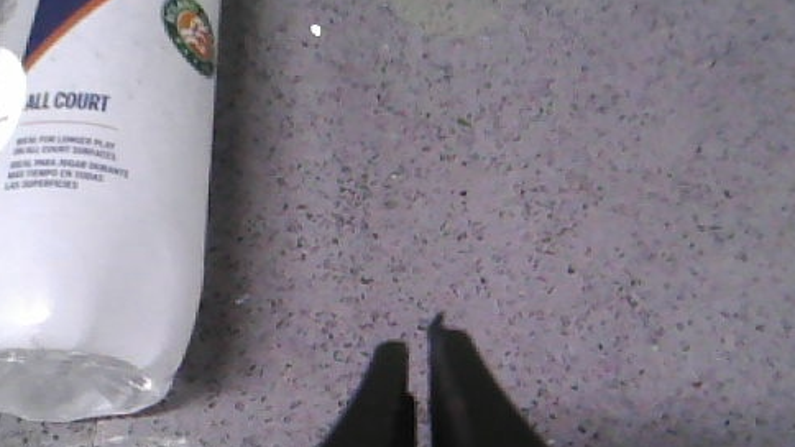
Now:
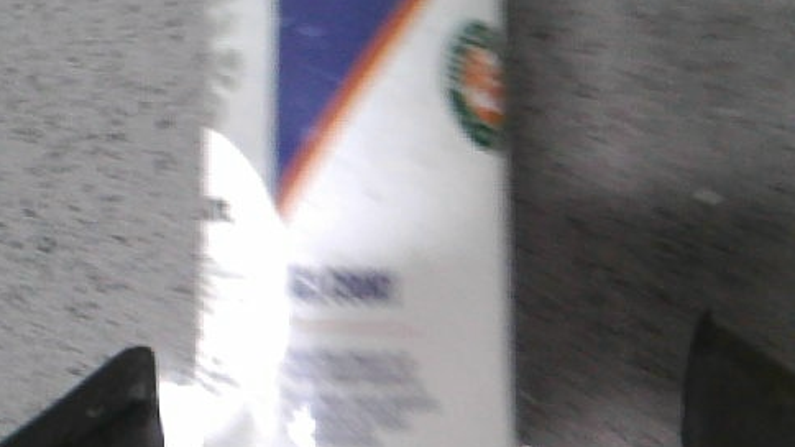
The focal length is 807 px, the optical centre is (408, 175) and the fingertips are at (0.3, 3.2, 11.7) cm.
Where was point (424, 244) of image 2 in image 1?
[131, 87]
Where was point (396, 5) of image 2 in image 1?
out of view
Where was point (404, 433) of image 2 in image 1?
[96, 181]
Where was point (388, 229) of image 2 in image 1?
[104, 72]
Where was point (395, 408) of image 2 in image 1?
[90, 166]
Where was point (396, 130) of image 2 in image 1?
[121, 25]
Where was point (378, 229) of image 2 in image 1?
[97, 71]
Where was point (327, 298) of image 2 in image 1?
[50, 105]
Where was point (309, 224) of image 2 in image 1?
[45, 68]
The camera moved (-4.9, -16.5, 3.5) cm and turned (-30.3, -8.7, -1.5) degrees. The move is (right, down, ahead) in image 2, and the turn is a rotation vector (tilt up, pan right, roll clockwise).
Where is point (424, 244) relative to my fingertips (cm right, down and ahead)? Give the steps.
Match in image 1: (131, 87)
Lens distortion: small
Without the rotation = (131, 87) rotated by (30.3, 8.7, 1.5) degrees = (227, -414)
Disparity in y = -414 - 244 = -658 px
Pixels from centre = -414 - 175 = -589 px
Depth = (focal length × move down - pixels from centre × move ahead) / disparity = (807 × (-16.5) - (-589) × 3.5) / (-658) = (-13315.5 - (-2061.5)) / (-658) = -11254 / (-658) = 17.1 cm
Right of the camera = (x - centre x) × depth / focal length = (424 - 408) × 17.1 / 807 = 0.3 cm
Down from the camera = (y - centre y) × depth / focal length = (244 - 175) × 17.1 / 807 = 1.5 cm
From the fingertips = (right, down, depth) - fingertips = (0.3, 1.5, 17.1) - (0.3, 3.2, 11.7) = (0.0, -1.7, 5.4) cm
Between the fingers? no
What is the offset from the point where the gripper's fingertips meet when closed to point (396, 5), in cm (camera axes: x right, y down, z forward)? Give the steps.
Match in image 1: out of view, so can't triangulate
Depth ≈ 17.6 cm
Right of the camera = (x - centre x) × depth / focal length = (396 - 408) × 17.6 / 807 = -0.3 cm
Down from the camera = (y - centre y) × depth / focal length = (5 - 175) × 17.6 / 807 = -3.7 cm
From the fingertips = (right, down, depth) - fingertips = (-0.3, -3.7, 17.6) - (0.3, 3.2, 11.7) = (-0.6, -6.9, 5.9) cm
Between the fingers? no
